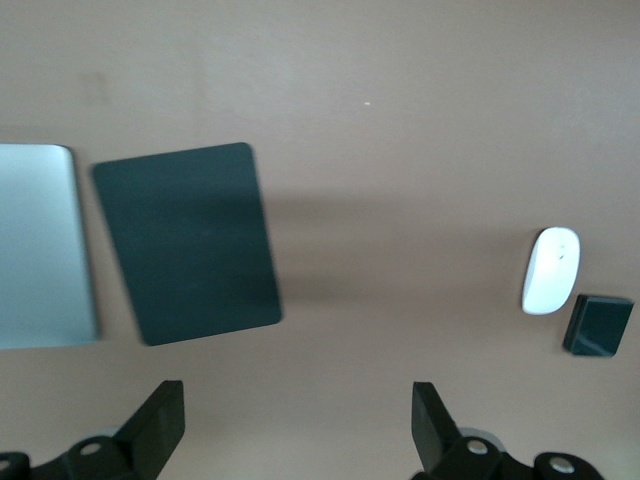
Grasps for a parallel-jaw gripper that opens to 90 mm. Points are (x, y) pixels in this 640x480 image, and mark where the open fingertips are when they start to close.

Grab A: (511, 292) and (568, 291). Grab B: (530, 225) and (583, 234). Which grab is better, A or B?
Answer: A

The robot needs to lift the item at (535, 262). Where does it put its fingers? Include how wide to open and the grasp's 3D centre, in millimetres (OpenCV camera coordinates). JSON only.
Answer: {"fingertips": [[517, 255], [580, 257]], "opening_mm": 88, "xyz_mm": [279, 15, 475]}

